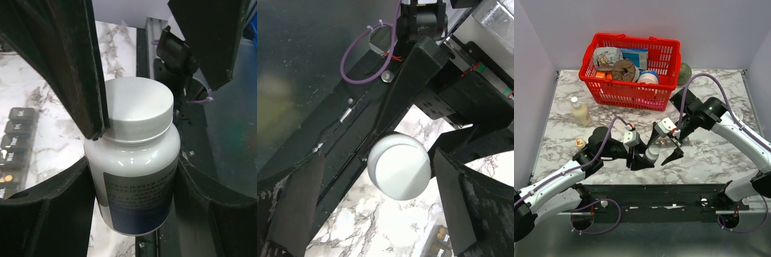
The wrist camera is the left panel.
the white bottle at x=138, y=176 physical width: 4.6 centimeters
